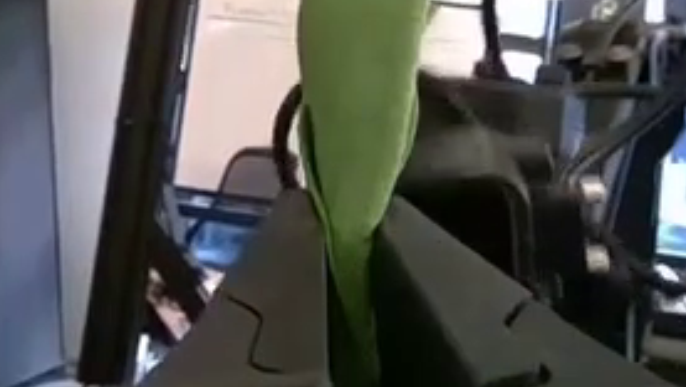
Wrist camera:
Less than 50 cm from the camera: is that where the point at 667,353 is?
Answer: no
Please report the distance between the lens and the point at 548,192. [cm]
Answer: 26.5 cm
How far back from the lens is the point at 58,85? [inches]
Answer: 129.9 in
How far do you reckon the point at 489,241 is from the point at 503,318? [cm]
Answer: 11.5 cm
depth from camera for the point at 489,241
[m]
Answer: 0.187 m
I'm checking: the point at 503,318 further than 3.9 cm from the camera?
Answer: yes
